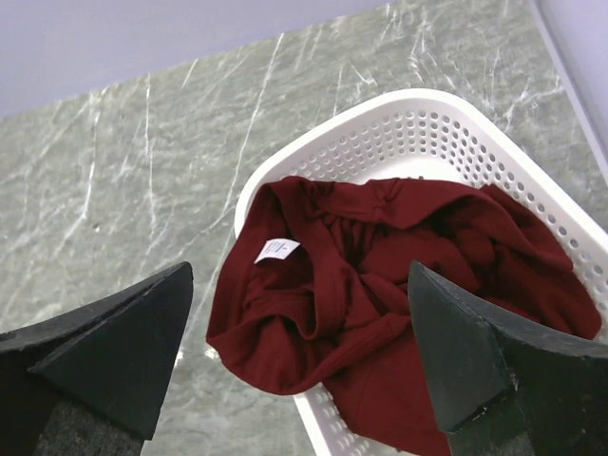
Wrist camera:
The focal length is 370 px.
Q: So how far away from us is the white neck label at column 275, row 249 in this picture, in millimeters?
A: 312 millimeters
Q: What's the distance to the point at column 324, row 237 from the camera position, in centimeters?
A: 37 centimeters
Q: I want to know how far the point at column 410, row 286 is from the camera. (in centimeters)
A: 15 centimeters
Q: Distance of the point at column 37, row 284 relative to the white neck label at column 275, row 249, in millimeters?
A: 402 millimeters
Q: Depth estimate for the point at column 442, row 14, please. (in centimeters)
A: 49 centimeters
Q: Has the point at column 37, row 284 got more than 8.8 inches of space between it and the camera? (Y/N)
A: Y
